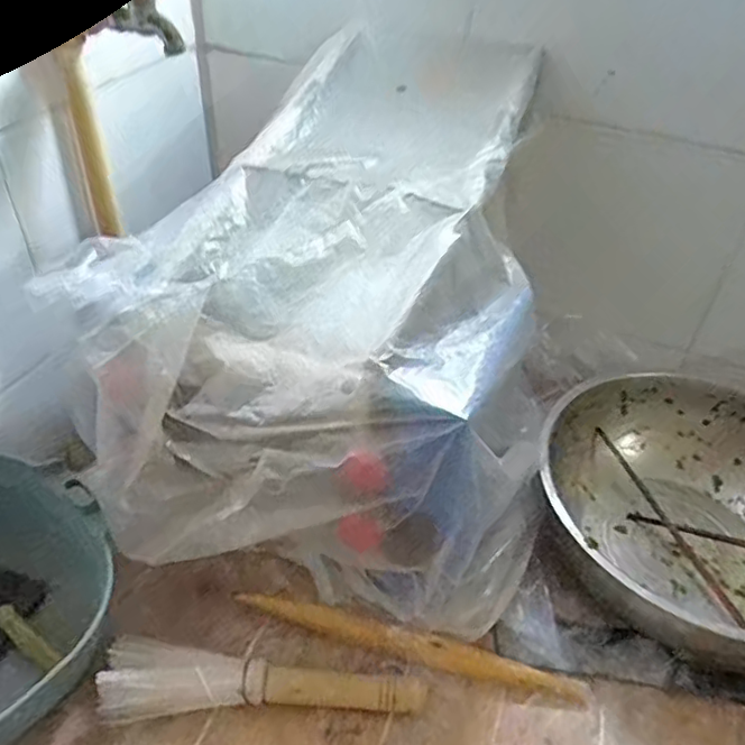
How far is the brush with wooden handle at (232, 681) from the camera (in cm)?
52.7
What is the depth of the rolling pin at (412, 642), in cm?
57.4
